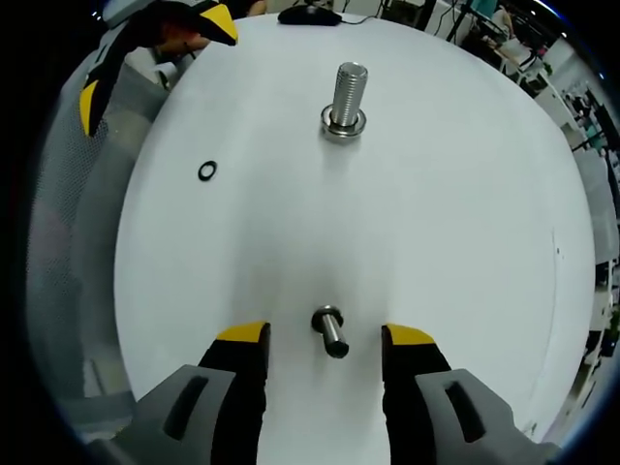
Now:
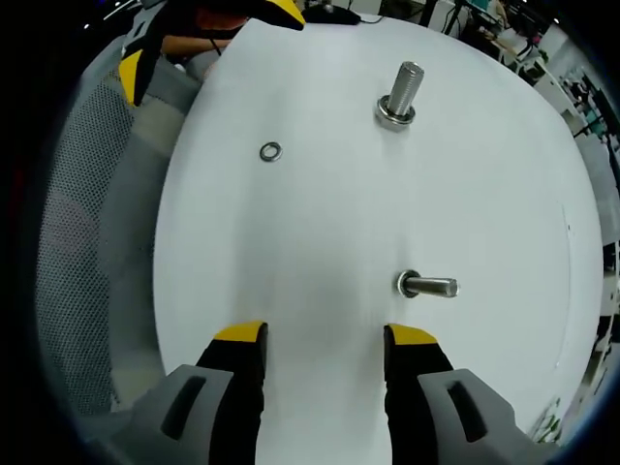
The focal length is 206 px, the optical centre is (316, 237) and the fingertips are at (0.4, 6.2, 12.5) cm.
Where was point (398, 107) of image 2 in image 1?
[344, 117]
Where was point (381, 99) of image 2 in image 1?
[324, 109]
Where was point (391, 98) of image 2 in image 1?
[335, 107]
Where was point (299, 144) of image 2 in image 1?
[235, 162]
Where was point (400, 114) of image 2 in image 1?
[347, 126]
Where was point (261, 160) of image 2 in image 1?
[199, 179]
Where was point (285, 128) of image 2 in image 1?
[225, 144]
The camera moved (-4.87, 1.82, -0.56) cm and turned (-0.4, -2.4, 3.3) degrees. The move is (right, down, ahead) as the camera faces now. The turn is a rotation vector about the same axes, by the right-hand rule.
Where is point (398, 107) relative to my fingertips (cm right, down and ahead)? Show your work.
Same point in image 1: (344, 117)
Lens distortion: too large to triangulate
Estimated depth: about 13.7 cm
Right of the camera: about 6.9 cm
Down from the camera: about -10.9 cm
From the fingertips = (right, down, depth) - fingertips = (6.9, -10.9, 13.7) - (0.4, 6.2, 12.5) = (6.5, -17.1, 1.2) cm
Is that point where the fingertips would close? no
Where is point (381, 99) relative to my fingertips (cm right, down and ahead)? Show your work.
Same point in image 1: (324, 109)
Lens distortion: too large to triangulate
Estimated depth: about 14.8 cm
Right of the camera: about 5.8 cm
Down from the camera: about -12.4 cm
From the fingertips = (right, down, depth) - fingertips = (5.8, -12.4, 14.8) - (0.4, 6.2, 12.5) = (5.4, -18.6, 2.3) cm
Is that point where the fingertips would close? no
